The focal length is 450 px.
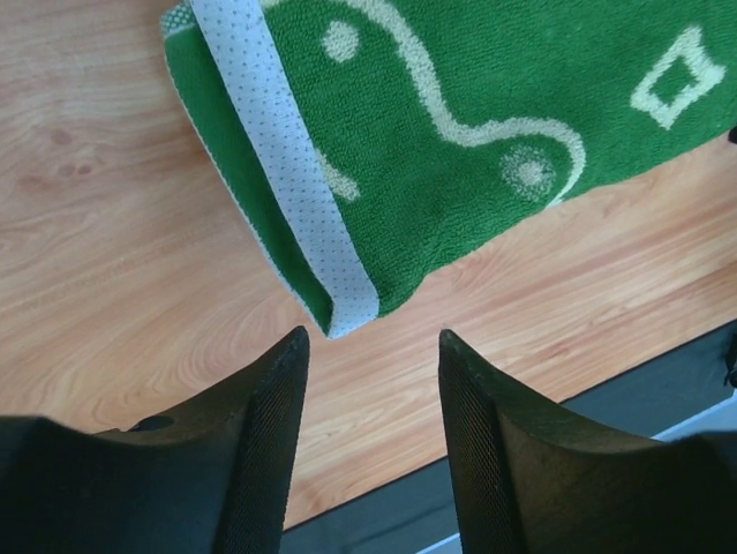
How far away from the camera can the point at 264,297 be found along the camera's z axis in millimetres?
200

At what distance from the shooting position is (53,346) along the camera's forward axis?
0.596 feet

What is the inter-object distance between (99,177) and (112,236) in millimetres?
23

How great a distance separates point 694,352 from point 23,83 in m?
0.438

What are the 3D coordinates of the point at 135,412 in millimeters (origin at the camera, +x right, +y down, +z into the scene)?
(-111, 65, 214)

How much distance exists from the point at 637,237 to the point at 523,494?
0.781 ft

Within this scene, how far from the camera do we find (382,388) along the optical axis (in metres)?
0.259

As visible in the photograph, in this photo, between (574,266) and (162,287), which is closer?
(162,287)

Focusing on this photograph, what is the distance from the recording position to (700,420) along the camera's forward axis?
1.385 ft

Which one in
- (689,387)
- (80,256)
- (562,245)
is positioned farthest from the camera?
(689,387)

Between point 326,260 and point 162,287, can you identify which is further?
point 162,287

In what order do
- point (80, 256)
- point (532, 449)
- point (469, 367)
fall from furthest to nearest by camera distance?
point (80, 256) → point (469, 367) → point (532, 449)

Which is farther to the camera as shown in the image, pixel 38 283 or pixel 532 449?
pixel 38 283

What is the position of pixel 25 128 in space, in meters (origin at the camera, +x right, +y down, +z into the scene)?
(-0.105, -0.045, 0.138)

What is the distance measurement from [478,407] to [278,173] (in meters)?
0.088

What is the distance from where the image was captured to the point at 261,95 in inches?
5.13

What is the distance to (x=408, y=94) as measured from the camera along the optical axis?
149 mm

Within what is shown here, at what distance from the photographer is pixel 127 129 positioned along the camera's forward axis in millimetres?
147

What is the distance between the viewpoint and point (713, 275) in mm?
302

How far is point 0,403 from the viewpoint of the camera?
0.619 feet

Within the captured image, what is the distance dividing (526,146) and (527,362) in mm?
172

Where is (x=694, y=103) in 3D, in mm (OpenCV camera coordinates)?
(136, -72, 184)

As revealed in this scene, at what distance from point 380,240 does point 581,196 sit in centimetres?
12.9
